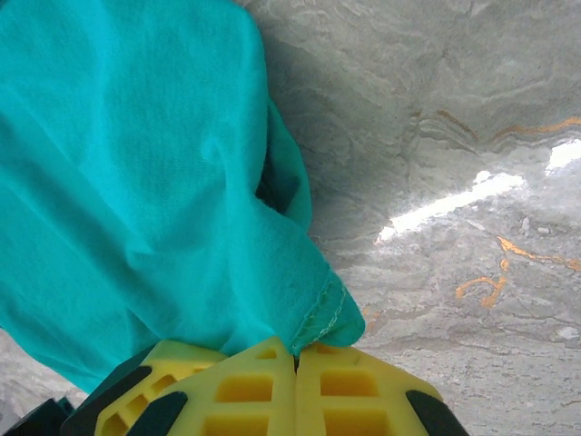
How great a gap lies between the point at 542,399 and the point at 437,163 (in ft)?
0.356

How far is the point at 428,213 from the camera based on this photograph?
0.120 meters

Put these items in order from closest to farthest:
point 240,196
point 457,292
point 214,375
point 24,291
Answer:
1. point 214,375
2. point 240,196
3. point 457,292
4. point 24,291

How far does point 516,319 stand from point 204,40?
142mm

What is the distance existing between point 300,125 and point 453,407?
5.72 inches

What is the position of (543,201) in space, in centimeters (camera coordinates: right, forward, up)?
(7.4, 10.4, 0.5)

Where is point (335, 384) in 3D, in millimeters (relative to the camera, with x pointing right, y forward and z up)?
(9, 72, -34)

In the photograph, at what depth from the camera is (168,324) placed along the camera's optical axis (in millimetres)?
188

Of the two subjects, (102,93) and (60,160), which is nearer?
(102,93)

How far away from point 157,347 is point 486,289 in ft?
0.485

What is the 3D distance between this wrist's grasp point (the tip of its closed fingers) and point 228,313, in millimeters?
83

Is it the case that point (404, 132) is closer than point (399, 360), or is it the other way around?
point (404, 132)

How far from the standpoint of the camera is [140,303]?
0.611ft

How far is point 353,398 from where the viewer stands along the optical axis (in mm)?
61

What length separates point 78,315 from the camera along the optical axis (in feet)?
0.834

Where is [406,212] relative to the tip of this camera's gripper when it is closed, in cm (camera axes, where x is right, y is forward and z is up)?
(3.9, 3.0, 3.8)

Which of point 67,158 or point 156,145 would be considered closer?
point 156,145

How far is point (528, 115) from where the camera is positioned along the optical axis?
0.095 meters

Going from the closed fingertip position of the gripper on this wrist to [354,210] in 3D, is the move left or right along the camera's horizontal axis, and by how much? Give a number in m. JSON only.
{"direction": "right", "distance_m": 0.022}

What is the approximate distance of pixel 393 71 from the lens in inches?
4.04

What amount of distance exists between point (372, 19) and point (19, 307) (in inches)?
12.61

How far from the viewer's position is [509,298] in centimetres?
12.4

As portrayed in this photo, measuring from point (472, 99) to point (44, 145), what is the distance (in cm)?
18.9

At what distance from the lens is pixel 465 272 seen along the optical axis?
0.126 m

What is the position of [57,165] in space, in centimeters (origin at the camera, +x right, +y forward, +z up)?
(-11.9, 17.8, 2.7)

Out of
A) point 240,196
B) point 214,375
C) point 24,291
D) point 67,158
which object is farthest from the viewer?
point 24,291

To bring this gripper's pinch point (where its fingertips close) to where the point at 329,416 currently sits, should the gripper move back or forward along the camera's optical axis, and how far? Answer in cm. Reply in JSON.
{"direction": "back", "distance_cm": 3.5}
